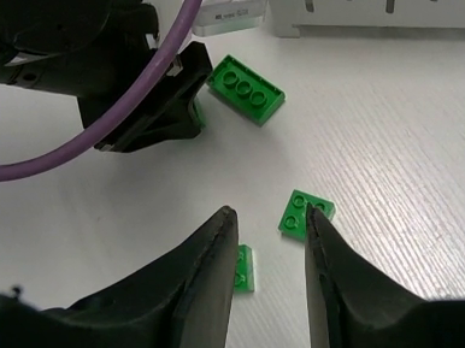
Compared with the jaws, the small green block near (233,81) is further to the left in the image.
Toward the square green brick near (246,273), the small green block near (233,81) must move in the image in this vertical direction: down.
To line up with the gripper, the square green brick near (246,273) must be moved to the right in this image.
